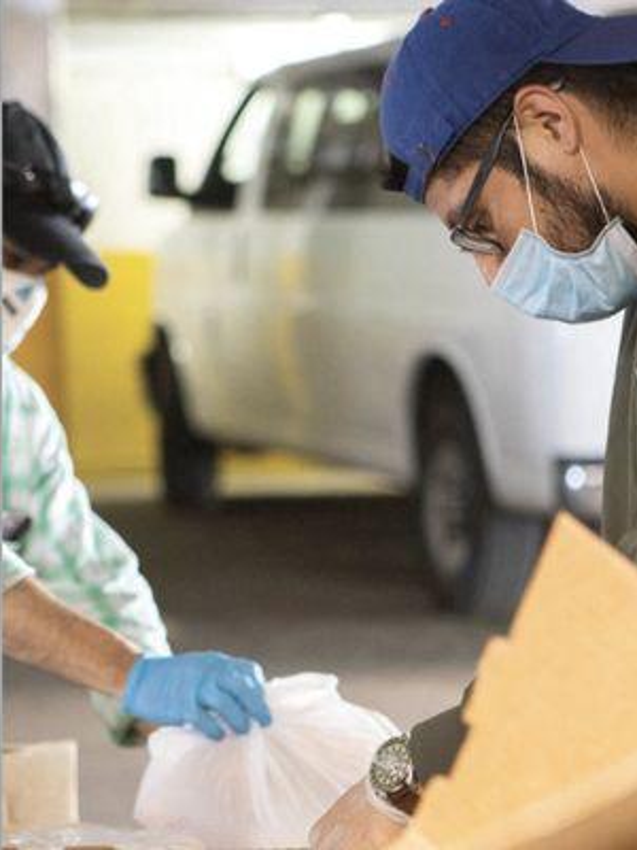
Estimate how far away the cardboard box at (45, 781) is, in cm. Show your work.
Edges: (40, 742), (40, 830)
Physical span ≈ 11.5 cm
Span in the image = 830 − 742 = 88 px
Focal length ≈ 2980 px
Distance from the camera = focal length × physical span ÷ span in the image = 2980 × 11.5 ÷ 88 = 389.4 cm
